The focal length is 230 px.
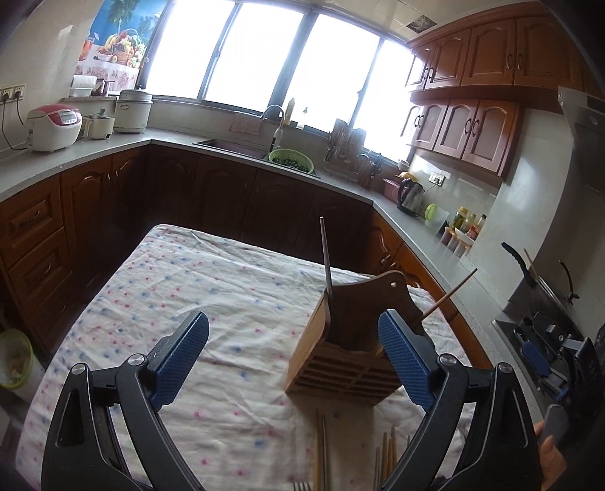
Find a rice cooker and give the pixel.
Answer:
[53, 128]

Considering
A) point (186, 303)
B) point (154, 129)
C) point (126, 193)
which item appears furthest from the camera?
point (154, 129)

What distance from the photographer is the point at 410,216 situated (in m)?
1.370

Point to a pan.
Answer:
[518,257]

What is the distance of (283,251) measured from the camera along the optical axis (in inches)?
59.17

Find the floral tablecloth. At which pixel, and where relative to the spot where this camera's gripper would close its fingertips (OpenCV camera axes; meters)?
[212,302], offset (-0.128, 0.054, 0.228)

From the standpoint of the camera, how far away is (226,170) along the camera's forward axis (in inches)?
48.99

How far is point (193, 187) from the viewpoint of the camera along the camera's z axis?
1280mm

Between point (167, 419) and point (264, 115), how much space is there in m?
1.833

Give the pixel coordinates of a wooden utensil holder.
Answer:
[352,348]

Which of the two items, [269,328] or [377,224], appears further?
[377,224]

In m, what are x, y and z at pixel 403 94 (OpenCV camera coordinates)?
(0.982, -1.335, 1.540)

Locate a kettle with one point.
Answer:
(410,195)

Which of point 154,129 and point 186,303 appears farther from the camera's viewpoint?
point 154,129

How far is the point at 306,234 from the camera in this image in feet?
4.738

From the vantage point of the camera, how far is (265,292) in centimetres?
42.6

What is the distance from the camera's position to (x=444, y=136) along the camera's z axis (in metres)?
1.094

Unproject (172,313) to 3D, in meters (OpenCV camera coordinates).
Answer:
(-0.178, 0.099, 0.311)

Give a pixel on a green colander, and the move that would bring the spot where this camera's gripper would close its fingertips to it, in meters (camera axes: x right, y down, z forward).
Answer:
(291,155), offset (0.005, -0.685, 1.431)

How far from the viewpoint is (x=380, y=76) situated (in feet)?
5.118

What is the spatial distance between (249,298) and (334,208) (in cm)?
106.7

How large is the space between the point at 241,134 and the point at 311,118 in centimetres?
60.3

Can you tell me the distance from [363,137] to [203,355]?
1.774 metres
